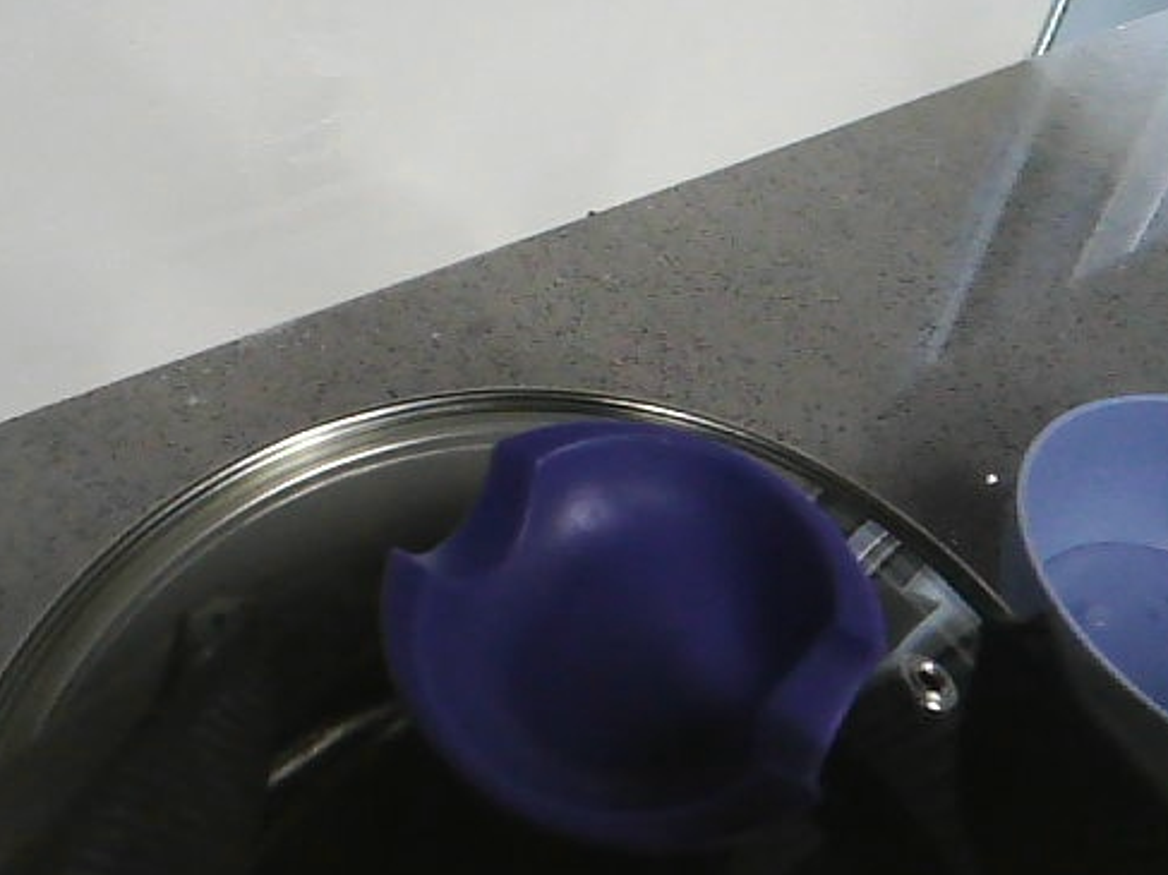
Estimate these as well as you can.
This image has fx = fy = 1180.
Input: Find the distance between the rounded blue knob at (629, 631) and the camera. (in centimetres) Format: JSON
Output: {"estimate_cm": 14.5}
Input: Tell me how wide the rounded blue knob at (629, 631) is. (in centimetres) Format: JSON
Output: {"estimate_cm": 5.3}
